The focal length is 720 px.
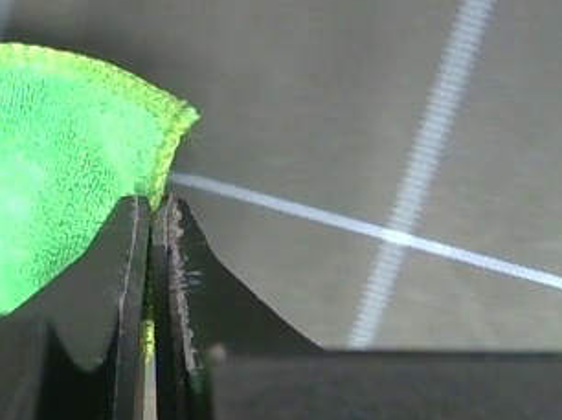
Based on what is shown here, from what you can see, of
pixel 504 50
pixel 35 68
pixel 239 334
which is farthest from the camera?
pixel 504 50

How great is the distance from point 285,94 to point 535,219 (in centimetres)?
6.9

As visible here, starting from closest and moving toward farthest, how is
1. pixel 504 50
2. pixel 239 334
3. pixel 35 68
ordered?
1. pixel 239 334
2. pixel 35 68
3. pixel 504 50

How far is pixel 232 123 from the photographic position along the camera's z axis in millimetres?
173

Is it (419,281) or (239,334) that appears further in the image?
(419,281)

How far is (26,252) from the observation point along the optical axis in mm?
161

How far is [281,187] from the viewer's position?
17.9cm

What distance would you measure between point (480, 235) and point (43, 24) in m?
0.119

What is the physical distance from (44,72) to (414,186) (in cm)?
9.3

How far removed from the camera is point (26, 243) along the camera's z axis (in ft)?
0.525

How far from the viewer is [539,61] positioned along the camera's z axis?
0.179m

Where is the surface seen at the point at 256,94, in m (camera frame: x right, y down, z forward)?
(-0.006, -0.028, 0.172)

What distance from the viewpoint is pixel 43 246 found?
0.524 feet

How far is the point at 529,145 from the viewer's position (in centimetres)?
18.4

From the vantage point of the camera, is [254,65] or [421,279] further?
[421,279]

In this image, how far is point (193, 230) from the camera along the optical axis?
0.400 ft

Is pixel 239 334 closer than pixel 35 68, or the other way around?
pixel 239 334

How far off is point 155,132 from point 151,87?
0.038ft

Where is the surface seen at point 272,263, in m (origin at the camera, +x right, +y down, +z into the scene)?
(-0.003, 0.013, 0.184)

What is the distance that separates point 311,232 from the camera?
18.3cm

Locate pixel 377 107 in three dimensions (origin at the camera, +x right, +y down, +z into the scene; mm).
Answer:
(23, -25, 177)

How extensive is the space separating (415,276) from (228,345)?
11.9 centimetres

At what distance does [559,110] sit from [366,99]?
4.7 centimetres
